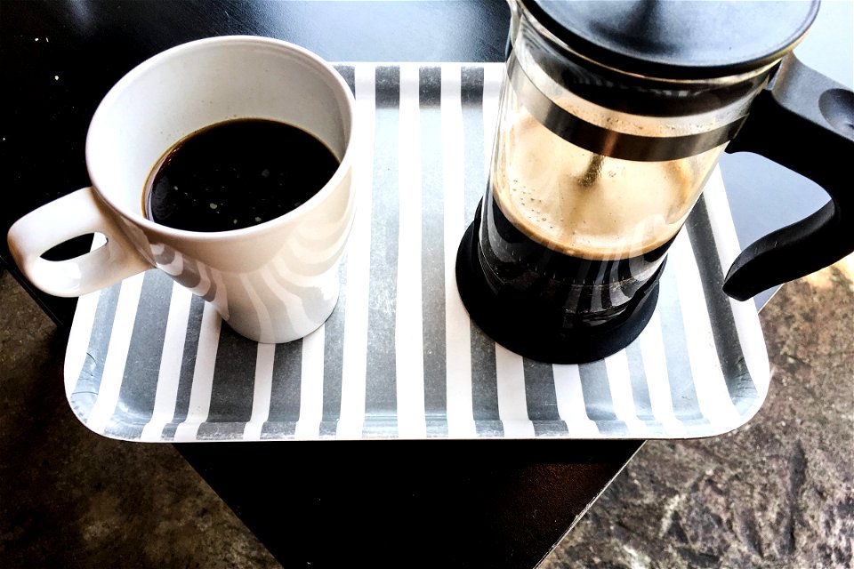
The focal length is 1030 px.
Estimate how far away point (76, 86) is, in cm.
47.1
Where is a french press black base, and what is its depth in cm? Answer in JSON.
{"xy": [543, 321], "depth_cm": 38.3}
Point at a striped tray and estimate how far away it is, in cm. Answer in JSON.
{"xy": [417, 319], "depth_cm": 39.5}
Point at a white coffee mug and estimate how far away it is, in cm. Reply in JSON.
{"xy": [219, 262], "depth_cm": 32.0}
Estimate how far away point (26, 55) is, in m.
0.481
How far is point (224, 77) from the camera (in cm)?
35.3
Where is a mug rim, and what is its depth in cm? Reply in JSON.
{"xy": [203, 44], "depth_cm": 34.1}
